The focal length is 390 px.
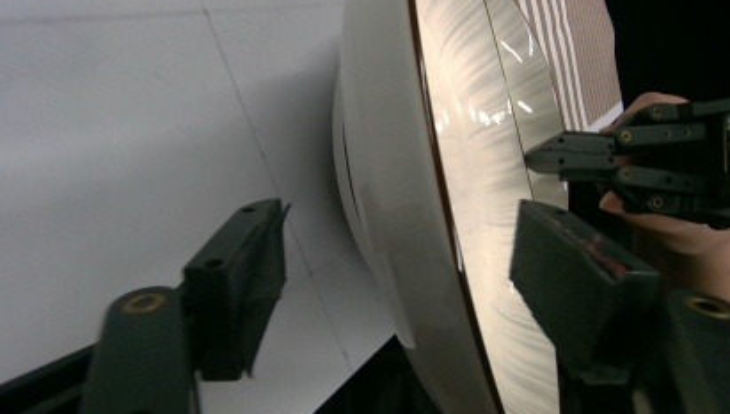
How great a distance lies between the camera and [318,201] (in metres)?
0.162

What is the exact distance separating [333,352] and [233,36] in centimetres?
13.0

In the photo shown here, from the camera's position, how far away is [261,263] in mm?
84

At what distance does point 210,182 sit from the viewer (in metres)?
0.131

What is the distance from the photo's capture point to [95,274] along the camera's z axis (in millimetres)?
106

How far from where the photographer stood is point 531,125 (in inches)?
8.91

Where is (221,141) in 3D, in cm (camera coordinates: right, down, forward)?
(-5.0, -2.3, 13.4)

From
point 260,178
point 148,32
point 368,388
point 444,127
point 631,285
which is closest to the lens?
point 631,285

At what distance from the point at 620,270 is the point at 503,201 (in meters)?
0.159

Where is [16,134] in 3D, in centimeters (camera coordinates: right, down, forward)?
(-8.9, -1.9, 9.7)

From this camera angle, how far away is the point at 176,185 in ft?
0.402

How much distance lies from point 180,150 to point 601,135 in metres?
0.197

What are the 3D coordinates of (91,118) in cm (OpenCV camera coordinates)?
(-7.8, -2.5, 10.8)

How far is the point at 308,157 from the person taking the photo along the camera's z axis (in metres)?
0.159

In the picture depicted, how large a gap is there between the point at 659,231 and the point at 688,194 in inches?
2.62

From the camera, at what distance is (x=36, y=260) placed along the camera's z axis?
0.097 meters

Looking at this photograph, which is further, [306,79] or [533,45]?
[533,45]

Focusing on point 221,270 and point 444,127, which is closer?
point 221,270

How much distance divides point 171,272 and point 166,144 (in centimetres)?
4.1

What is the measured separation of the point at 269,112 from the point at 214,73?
24mm

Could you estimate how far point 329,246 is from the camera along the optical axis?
0.539 ft

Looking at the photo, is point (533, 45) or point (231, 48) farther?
point (533, 45)

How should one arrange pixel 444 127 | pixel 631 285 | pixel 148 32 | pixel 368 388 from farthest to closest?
1. pixel 444 127
2. pixel 368 388
3. pixel 148 32
4. pixel 631 285
